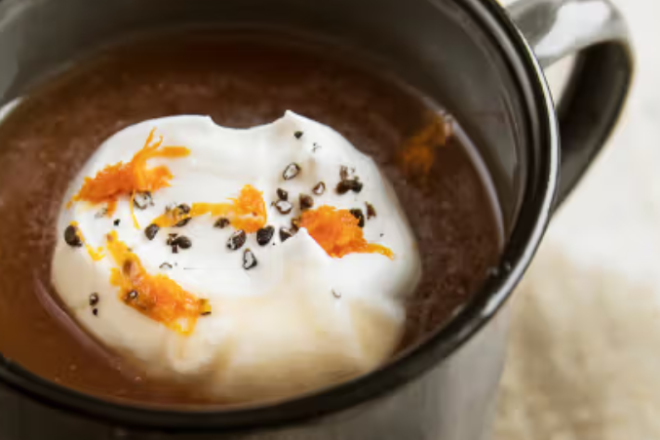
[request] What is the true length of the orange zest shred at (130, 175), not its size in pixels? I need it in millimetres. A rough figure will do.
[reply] ~16 mm
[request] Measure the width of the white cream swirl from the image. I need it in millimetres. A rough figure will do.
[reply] ~42 mm
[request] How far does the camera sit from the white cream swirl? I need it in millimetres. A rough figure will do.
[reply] ~240 mm
